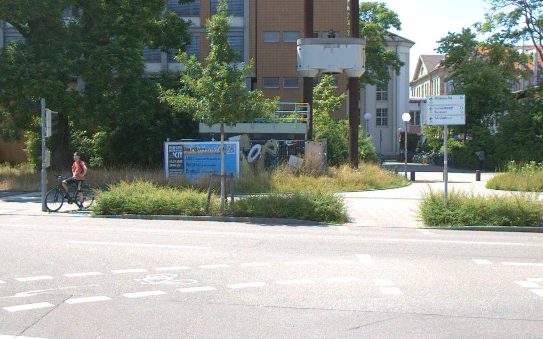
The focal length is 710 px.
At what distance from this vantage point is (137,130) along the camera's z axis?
3908 cm

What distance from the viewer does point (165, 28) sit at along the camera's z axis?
126 ft

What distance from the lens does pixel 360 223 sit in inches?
768

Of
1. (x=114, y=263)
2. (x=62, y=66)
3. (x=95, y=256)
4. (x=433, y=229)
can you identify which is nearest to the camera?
(x=114, y=263)

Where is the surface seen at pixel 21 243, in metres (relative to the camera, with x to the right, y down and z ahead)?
(-5.06, 1.43, 14.30)

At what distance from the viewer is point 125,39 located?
3263cm

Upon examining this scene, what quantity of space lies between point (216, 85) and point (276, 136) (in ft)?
36.5

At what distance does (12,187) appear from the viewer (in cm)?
3077

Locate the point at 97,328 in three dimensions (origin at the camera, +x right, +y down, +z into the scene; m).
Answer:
(-1.68, 1.46, 6.83)

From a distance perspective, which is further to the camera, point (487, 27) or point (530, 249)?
point (487, 27)

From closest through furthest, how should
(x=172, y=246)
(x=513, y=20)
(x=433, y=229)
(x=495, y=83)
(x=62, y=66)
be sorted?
(x=172, y=246) → (x=433, y=229) → (x=62, y=66) → (x=513, y=20) → (x=495, y=83)

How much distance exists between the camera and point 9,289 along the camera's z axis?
29.5 ft

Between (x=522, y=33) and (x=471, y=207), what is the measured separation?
35.4 m

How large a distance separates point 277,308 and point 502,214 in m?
12.2

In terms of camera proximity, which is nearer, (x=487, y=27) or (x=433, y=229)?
(x=433, y=229)

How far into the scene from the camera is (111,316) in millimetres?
7407

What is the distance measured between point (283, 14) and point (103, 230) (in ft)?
143

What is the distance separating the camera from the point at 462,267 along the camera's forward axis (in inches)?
447

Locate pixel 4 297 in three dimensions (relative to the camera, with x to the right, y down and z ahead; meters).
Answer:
(-3.19, 1.46, 8.43)

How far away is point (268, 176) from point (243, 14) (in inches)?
1261

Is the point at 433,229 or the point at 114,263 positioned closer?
the point at 114,263

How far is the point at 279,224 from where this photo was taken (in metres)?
19.3

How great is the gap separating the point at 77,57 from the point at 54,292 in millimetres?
24947
